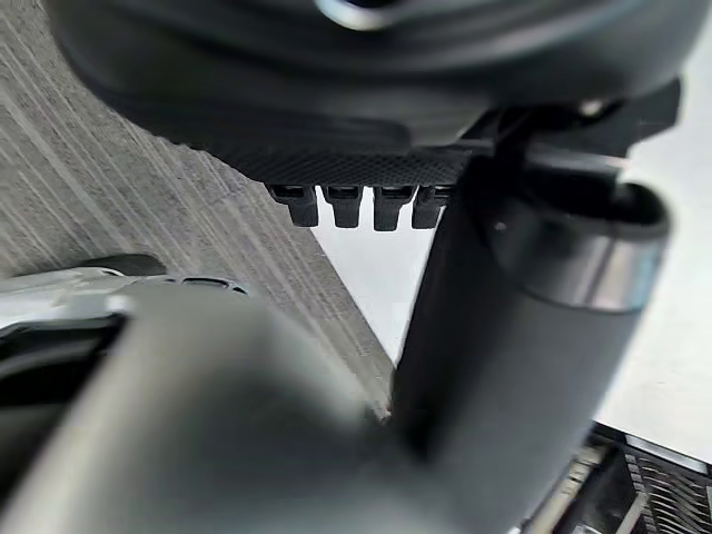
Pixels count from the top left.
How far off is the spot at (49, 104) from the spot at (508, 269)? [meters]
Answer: ~0.671 meters.
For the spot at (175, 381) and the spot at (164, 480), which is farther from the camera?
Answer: The spot at (175, 381).
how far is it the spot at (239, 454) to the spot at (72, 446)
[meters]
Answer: ~0.040 meters.
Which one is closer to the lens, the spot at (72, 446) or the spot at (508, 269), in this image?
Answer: The spot at (508, 269).
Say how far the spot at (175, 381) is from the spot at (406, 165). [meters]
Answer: ~0.077 meters.
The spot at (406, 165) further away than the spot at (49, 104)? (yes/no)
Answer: No.
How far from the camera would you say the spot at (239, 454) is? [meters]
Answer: ~0.063 meters.
